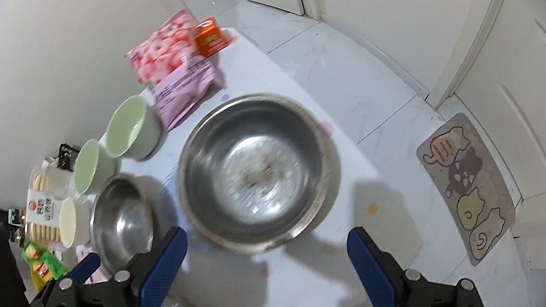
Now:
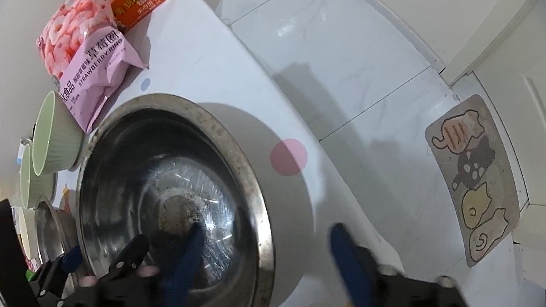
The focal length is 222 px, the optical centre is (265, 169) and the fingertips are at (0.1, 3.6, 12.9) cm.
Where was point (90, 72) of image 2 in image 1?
[188, 83]
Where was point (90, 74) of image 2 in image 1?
[187, 84]
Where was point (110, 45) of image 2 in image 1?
[203, 68]
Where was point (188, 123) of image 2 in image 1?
[281, 108]
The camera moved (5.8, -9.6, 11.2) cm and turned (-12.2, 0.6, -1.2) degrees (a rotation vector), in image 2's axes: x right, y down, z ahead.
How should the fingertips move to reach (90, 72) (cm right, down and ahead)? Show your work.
Match in image 1: (188, 83)
Lens distortion: too large to triangulate
Depth ≈ 15.0 cm
Right of the camera ≈ -17.1 cm
Down from the camera ≈ -9.5 cm
From the fingertips = (right, down, depth) - fingertips = (-17.1, -9.5, 15.0) - (0.1, 3.6, 12.9) = (-17.2, -13.1, 2.1) cm
Between the fingers? no
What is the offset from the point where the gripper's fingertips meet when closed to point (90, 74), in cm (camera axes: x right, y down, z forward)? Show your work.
Match in image 1: (187, 84)
Lens distortion: too large to triangulate
Depth ≈ 15.1 cm
Right of the camera ≈ -17.2 cm
Down from the camera ≈ -9.4 cm
From the fingertips = (right, down, depth) - fingertips = (-17.2, -9.4, 15.1) - (0.1, 3.6, 12.9) = (-17.3, -13.0, 2.2) cm
Between the fingers? no
